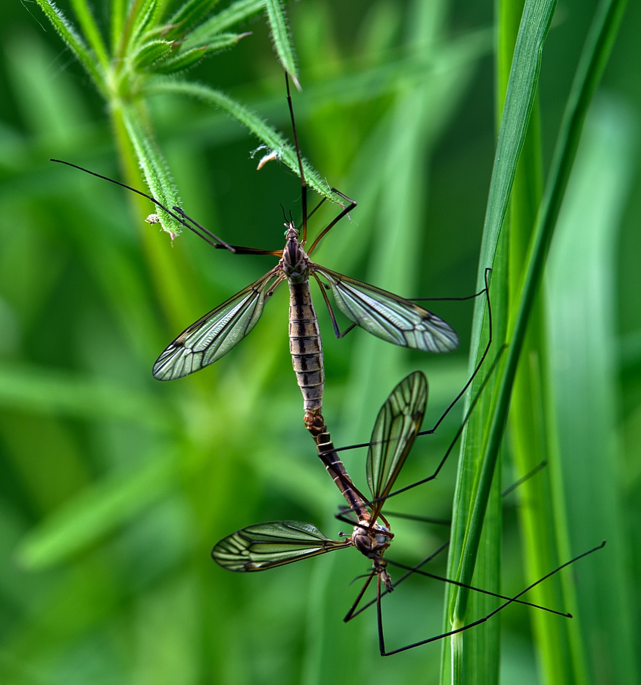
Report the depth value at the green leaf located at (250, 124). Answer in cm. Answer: 8.3 cm
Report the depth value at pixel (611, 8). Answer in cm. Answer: 7.4 cm
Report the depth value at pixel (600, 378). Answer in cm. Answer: 11.7 cm
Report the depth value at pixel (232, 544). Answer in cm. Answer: 9.6 cm
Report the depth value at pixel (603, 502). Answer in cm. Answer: 10.7 cm
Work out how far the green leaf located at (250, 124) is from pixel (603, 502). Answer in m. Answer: 0.055 m
